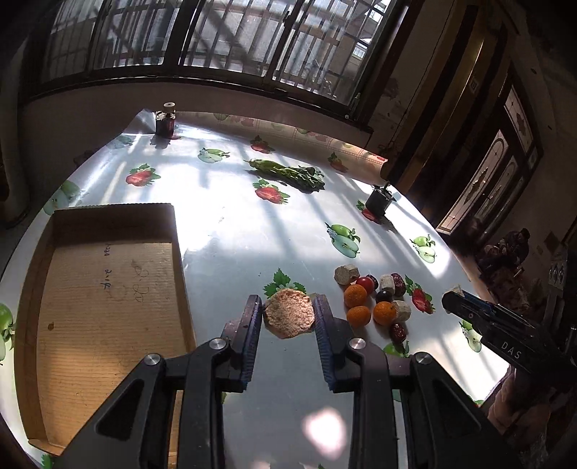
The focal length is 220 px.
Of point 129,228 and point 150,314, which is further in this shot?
point 129,228

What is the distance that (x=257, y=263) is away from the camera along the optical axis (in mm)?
298

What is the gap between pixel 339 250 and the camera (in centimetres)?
37.9

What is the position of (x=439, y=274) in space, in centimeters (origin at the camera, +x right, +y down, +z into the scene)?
(36.4, 7.5, 44.0)

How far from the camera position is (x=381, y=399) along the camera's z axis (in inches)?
1.94

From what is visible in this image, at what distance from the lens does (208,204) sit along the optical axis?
355mm

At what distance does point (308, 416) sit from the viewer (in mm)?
172

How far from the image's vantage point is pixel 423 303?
35.2cm

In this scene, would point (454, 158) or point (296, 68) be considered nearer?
point (296, 68)

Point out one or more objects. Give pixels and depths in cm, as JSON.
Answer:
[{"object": "open cardboard box", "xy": [108, 288], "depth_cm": 18.6}]

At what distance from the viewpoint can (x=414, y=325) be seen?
306 mm

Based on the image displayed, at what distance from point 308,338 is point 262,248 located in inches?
5.73

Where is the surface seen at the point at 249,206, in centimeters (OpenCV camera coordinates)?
(-6.7, -6.4, 38.3)

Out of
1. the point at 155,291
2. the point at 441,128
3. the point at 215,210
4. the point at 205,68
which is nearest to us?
the point at 155,291

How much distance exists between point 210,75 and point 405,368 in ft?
4.850

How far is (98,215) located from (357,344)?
329mm

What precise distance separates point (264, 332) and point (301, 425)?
112 millimetres

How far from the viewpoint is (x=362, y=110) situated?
1.211 m
